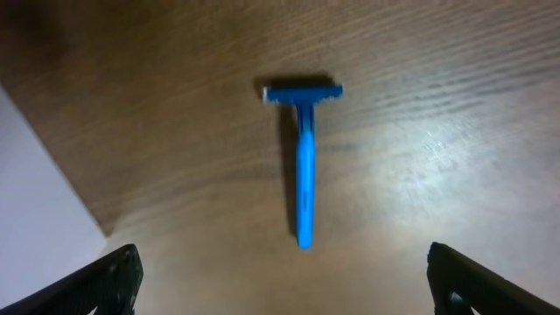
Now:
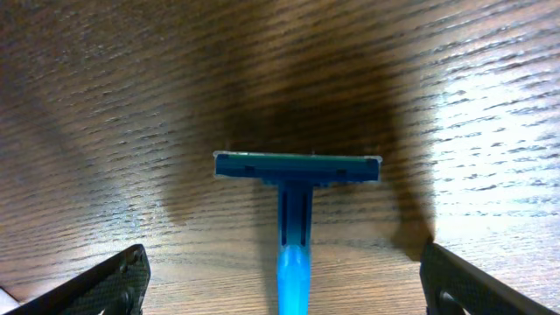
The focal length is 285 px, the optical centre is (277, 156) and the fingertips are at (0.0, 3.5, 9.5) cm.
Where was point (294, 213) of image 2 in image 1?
[306, 113]
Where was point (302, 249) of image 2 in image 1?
[310, 133]
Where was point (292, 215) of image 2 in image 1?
[305, 114]
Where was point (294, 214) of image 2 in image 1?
[306, 113]
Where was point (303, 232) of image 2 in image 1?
[310, 123]
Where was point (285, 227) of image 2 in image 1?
[300, 123]
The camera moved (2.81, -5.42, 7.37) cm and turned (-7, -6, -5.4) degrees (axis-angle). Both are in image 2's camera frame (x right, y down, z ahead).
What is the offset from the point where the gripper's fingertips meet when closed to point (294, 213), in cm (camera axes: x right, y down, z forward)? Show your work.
Match in image 1: (306, 113)
Lens distortion: small
With the camera's turn undone = (306, 113) rotated by (7, 6, 5.4) degrees = (344, 80)
Disparity in y = 80 − 213 = -133 px
Pixels from centre = 80 − 156 = -76 px
Depth = (focal length × move down − pixels from centre × move ahead) ÷ disparity = (285 × (-5.42) − (-76) × 7.37) ÷ (-133) = (-1544.7 − (-560.12)) ÷ (-133) = -984.58 ÷ (-133) = 7.4 cm
Right of the camera = (x − centre x) × depth ÷ focal length = (294 − 277) × 7.4 ÷ 285 = 0.4 cm
Down from the camera = (y − centre y) × depth ÷ focal length = (213 − 156) × 7.4 ÷ 285 = 1.5 cm
From the fingertips = (right, down, depth) − fingertips = (0.4, 1.5, 7.4) − (0.0, 3.5, 9.5) = (0.4, -2.0, -2.1) cm
Between the fingers? no
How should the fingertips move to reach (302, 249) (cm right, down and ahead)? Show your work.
Match in image 1: (310, 133)
Lens distortion: small
With the camera's turn undone = (310, 133) rotated by (7, 6, 5.4) degrees = (345, 101)
Disparity in y = 101 − 249 = -148 px
Pixels from centre = 101 − 156 = -55 px
Depth = (focal length × move down − pixels from centre × move ahead) ÷ disparity = (285 × (-5.42) − (-55) × 7.37) ÷ (-148) = (-1544.7 − (-405.35)) ÷ (-148) = -1139.35 ÷ (-148) = 7.7 cm
Right of the camera = (x − centre x) × depth ÷ focal length = (302 − 277) × 7.7 ÷ 285 = 0.7 cm
Down from the camera = (y − centre y) × depth ÷ focal length = (249 − 156) × 7.7 ÷ 285 = 2.5 cm
From the fingertips = (right, down, depth) − fingertips = (0.7, 2.5, 7.7) − (0.0, 3.5, 9.5) = (0.7, -1.0, -1.8) cm
Between the fingers? maybe
